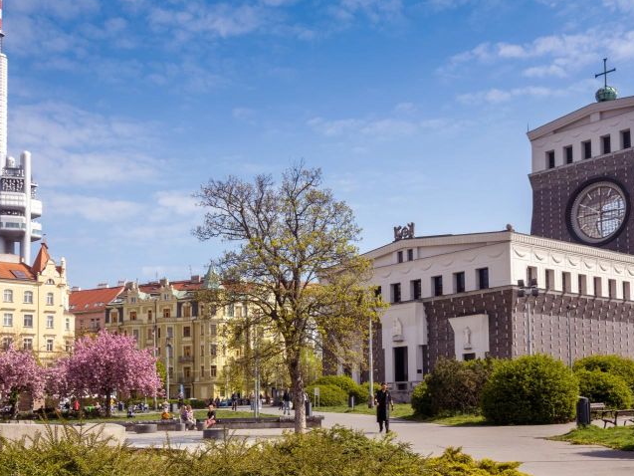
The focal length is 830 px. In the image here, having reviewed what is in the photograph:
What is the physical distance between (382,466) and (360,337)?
19.6 m

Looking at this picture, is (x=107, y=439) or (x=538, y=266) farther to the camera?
(x=538, y=266)

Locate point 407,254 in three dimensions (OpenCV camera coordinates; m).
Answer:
(7.97, 1.46, 73.04)

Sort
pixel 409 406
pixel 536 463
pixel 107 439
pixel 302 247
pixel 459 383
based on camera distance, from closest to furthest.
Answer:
pixel 107 439 → pixel 536 463 → pixel 302 247 → pixel 459 383 → pixel 409 406

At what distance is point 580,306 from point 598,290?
328cm

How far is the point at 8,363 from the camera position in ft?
213

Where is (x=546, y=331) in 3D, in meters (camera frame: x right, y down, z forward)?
(18.28, 7.41, 65.77)

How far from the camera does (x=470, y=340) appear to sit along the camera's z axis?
66371 mm

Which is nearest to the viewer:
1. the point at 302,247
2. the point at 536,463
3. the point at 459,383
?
the point at 536,463

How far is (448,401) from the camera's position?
144 ft

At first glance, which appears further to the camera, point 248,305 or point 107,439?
point 248,305

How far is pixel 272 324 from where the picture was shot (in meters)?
31.4

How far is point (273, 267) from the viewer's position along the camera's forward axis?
29.8m

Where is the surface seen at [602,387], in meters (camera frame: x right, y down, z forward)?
(14.12, 7.41, 40.80)

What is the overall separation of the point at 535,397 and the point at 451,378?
28.0 ft

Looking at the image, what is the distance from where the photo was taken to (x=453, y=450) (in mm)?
12314

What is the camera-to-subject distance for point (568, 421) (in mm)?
36221

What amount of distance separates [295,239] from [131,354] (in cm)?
3971

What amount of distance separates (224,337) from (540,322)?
131ft

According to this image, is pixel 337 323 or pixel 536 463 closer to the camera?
pixel 536 463

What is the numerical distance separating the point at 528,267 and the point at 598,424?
32350 mm

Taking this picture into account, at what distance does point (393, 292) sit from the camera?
74.4 meters

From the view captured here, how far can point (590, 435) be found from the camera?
88.8 feet
